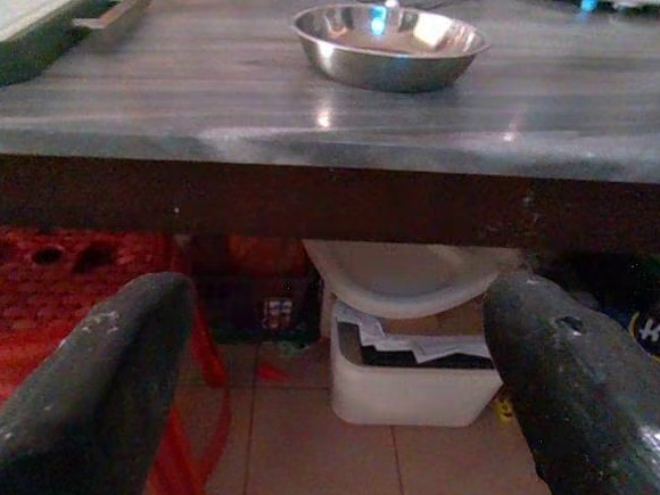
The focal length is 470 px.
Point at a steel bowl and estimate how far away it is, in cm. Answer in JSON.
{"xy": [360, 62], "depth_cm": 28.5}
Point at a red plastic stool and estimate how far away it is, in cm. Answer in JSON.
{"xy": [21, 287], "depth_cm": 47.7}
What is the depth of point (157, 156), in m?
0.237
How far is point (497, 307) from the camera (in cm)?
9.6
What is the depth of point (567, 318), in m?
0.078
